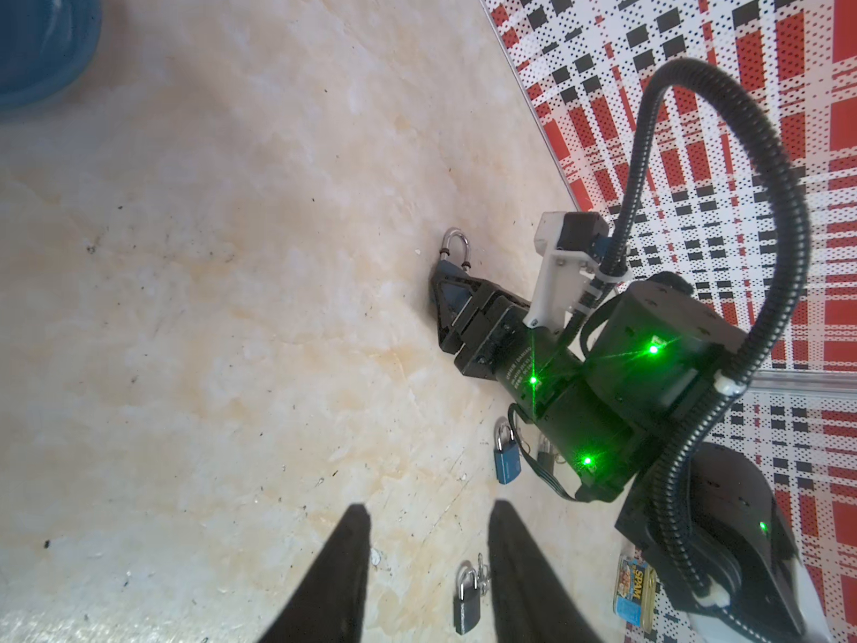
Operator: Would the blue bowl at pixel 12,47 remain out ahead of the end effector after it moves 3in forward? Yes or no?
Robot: yes
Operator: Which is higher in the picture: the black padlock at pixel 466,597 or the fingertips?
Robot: the fingertips
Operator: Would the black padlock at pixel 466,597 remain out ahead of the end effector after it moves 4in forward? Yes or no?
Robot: yes
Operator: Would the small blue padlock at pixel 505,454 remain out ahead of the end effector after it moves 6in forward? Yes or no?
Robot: yes
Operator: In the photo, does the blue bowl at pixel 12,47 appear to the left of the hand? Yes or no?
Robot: yes
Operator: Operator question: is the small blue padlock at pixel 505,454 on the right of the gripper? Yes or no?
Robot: yes
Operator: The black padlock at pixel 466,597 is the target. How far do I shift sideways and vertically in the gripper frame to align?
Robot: right: 1.6in / down: 12.3in
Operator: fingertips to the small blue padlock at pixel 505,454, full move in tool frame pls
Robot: right: 3.6in / down: 8.9in / forward: 9.5in
